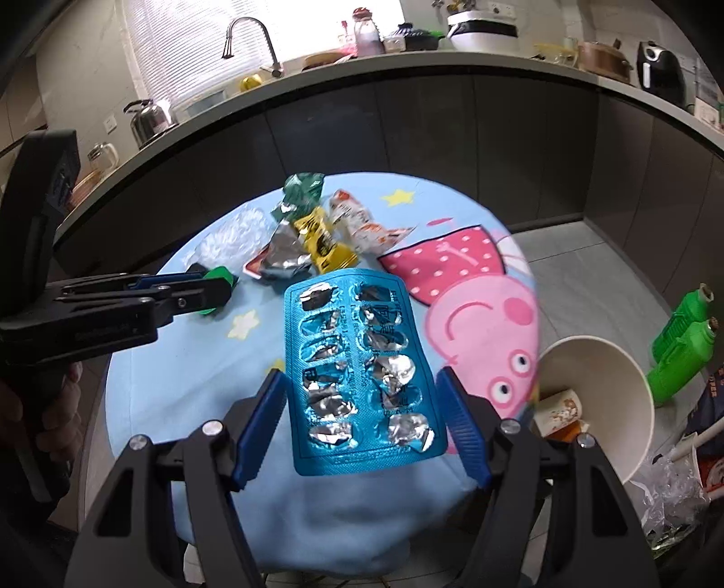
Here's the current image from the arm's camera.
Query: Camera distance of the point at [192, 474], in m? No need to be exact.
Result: Roughly 0.05 m from the viewpoint.
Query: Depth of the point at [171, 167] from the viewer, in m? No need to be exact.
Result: The camera is 0.71 m from the point at [171, 167].
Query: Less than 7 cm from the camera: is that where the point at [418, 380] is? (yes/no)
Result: no
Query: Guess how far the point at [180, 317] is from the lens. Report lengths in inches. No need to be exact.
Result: Close to 12 in.
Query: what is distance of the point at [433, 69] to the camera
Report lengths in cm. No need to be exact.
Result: Estimated at 62 cm.
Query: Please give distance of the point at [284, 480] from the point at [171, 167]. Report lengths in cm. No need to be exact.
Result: approx 100 cm
